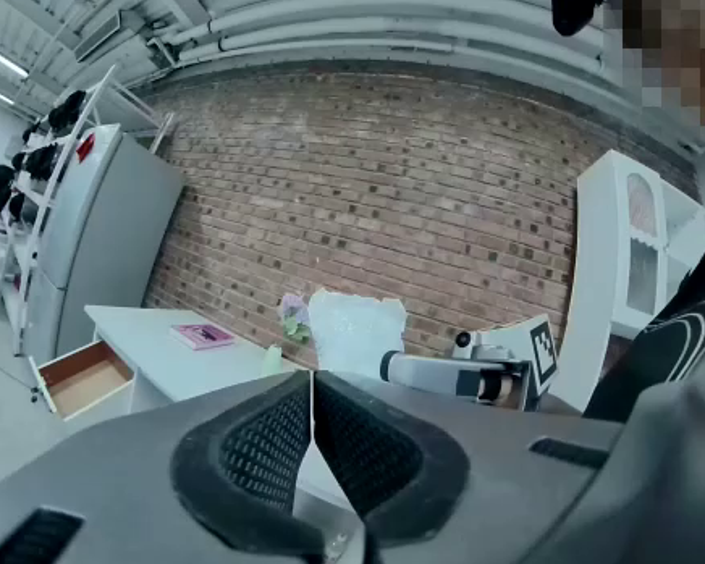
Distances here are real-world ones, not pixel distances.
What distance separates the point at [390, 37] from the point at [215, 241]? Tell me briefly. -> It's about 1.65 meters.
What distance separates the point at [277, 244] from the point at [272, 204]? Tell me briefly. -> It's about 0.24 meters.
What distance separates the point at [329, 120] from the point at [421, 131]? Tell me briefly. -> It's about 0.53 meters.
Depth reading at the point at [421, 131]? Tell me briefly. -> Maybe 1.17 meters.
